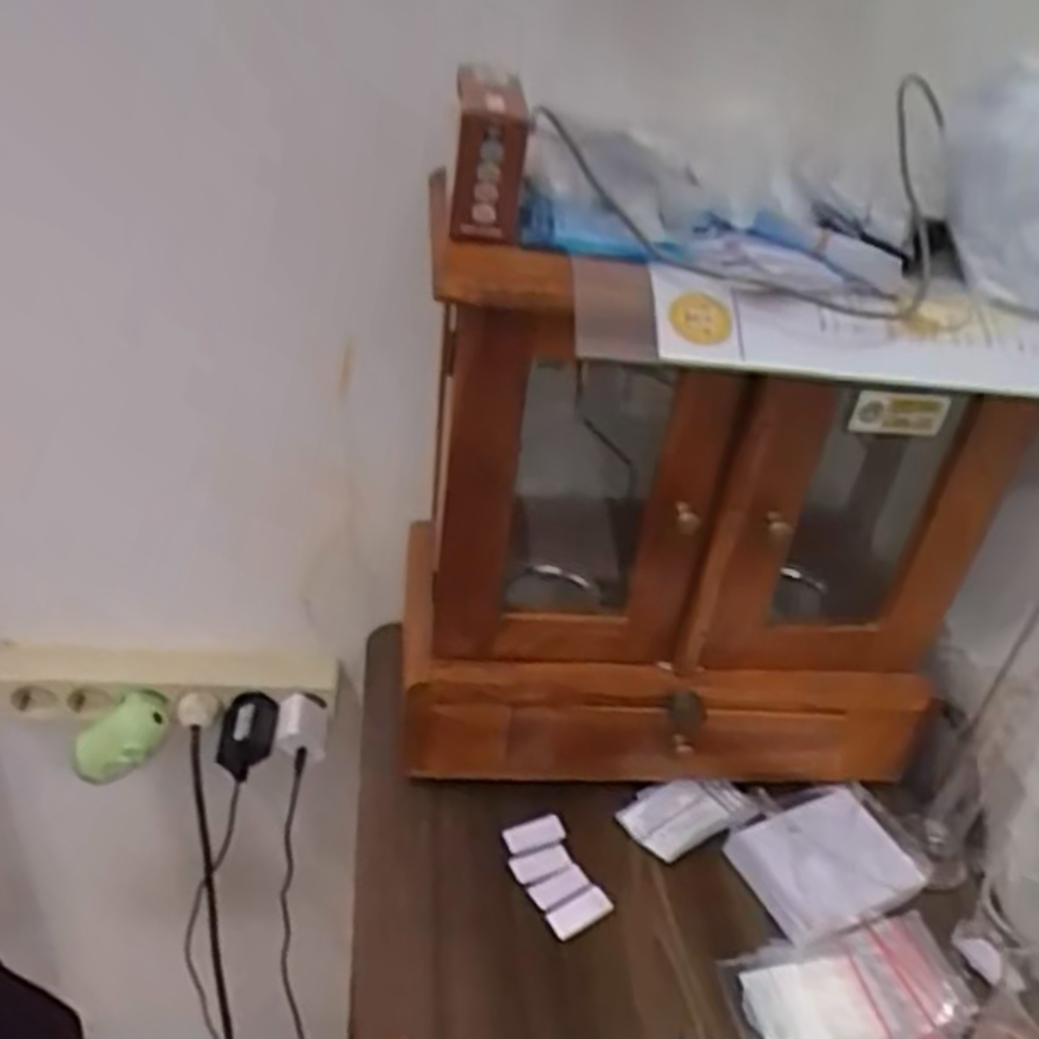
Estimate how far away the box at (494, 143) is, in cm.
52.2
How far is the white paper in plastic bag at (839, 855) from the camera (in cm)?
67.9
